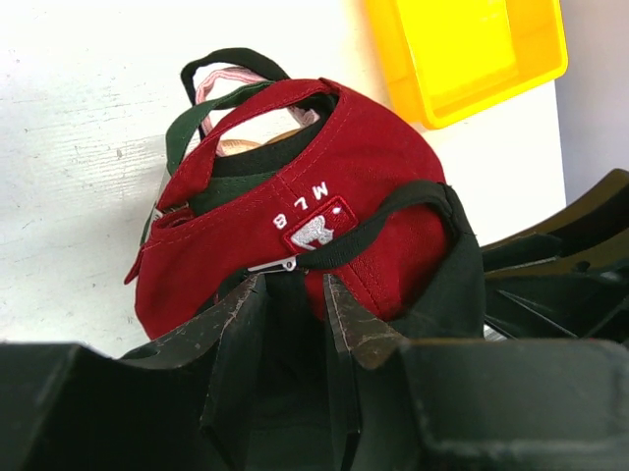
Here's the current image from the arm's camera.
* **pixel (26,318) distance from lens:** 12.7 inches
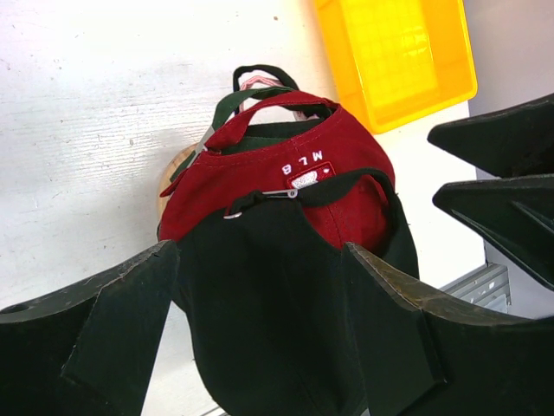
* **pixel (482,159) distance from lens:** 9.0 inches
